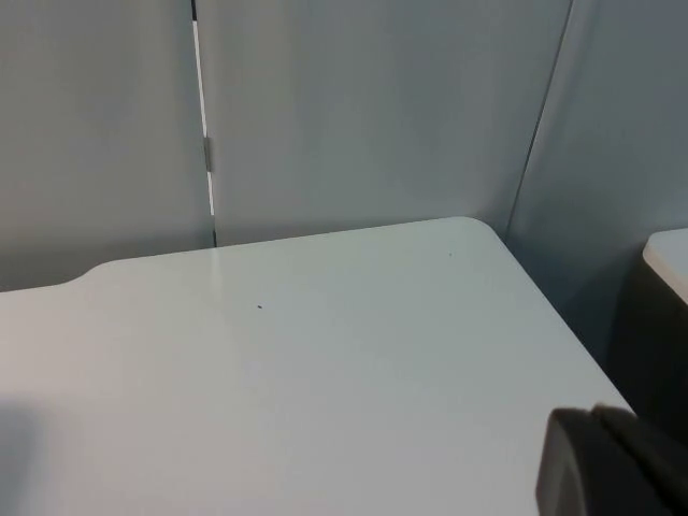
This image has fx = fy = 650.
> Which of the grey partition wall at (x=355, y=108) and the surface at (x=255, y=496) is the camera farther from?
The grey partition wall at (x=355, y=108).
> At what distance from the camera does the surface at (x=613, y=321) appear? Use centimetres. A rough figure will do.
110 centimetres.
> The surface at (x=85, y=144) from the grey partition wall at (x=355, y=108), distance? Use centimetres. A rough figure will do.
29 centimetres.
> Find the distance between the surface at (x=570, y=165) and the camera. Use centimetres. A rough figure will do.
86 centimetres.
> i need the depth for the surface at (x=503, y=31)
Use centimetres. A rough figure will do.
72 centimetres.
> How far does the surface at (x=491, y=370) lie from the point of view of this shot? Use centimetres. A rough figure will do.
66 centimetres.
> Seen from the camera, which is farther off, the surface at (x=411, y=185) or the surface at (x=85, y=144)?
The surface at (x=411, y=185).
